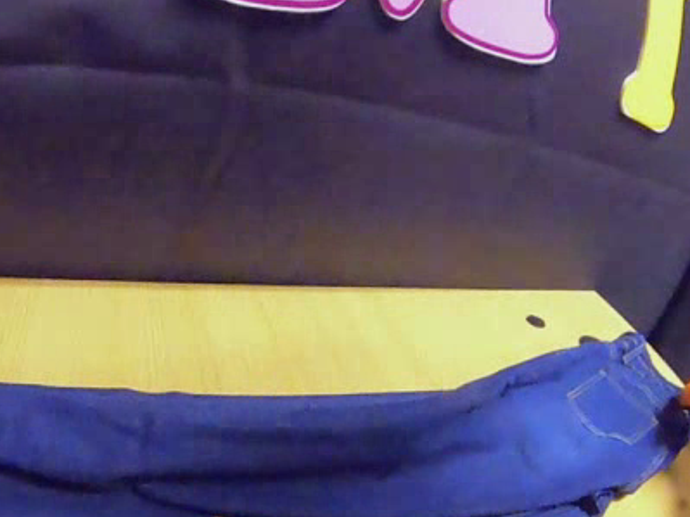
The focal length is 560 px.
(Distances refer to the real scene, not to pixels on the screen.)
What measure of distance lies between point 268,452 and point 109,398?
133 millimetres

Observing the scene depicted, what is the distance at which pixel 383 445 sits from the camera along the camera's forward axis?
1.392ft

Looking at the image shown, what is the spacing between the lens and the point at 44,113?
0.363 metres

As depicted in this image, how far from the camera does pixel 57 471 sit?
0.301m

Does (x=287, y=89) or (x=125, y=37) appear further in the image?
(x=287, y=89)

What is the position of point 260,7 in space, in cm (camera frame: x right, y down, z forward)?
(-4.1, -20.5, 37.1)

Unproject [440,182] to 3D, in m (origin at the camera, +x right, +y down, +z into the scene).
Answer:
(0.104, -0.085, 0.568)

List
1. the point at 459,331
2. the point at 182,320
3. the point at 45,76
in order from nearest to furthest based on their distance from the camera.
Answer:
1. the point at 45,76
2. the point at 182,320
3. the point at 459,331

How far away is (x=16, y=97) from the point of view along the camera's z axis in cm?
34.3

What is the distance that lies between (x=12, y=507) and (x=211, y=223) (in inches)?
13.29

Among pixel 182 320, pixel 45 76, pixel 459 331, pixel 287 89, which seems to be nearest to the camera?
pixel 45 76

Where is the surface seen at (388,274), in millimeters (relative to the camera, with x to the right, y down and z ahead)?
(52, 20, 662)

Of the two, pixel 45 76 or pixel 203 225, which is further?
pixel 203 225

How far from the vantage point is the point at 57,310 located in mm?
487

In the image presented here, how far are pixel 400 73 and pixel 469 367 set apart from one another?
0.336 meters

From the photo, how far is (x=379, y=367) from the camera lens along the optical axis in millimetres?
549

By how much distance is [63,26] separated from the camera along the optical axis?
32.0cm

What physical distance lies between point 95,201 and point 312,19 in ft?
0.854

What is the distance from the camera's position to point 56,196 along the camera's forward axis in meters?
0.430

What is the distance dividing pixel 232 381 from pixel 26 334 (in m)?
0.199

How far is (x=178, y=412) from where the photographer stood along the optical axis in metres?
0.391

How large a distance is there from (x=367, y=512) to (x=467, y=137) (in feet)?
1.255
